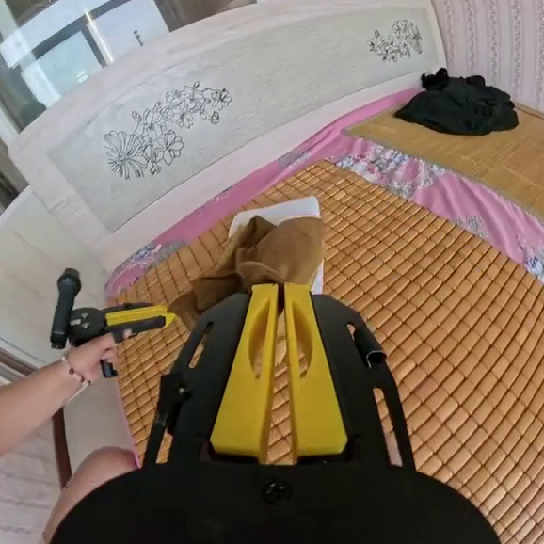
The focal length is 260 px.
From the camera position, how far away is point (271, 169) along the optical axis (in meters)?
0.899

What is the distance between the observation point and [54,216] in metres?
0.681

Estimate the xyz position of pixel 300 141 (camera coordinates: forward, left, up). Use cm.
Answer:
(93.1, -10.7, 49.7)

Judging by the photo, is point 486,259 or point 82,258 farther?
point 82,258

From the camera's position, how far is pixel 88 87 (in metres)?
0.516

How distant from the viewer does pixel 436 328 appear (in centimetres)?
39.6

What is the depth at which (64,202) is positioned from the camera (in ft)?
2.211

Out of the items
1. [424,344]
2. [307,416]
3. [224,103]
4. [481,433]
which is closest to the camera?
[307,416]

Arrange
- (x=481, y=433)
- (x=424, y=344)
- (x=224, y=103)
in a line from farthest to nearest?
(x=224, y=103)
(x=424, y=344)
(x=481, y=433)

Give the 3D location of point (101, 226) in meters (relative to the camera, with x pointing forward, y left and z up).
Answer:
(0.783, 0.582, 0.159)

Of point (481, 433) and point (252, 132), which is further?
point (252, 132)

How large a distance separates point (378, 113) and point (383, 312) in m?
0.945

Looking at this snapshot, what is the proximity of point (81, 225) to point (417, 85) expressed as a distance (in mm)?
1536

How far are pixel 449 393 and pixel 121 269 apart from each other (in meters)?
0.986

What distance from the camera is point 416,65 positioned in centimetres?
89.1

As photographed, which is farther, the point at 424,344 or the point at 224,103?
the point at 224,103

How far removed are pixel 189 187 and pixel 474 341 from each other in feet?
2.937

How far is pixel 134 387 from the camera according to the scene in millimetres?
514

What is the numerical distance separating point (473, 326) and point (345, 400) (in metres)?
0.458

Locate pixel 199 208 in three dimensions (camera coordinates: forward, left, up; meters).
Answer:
(0.904, 0.261, 0.227)

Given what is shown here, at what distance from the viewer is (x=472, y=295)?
15.88 inches

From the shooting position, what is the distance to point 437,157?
67.4 cm

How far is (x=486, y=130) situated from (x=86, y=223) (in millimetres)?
1426
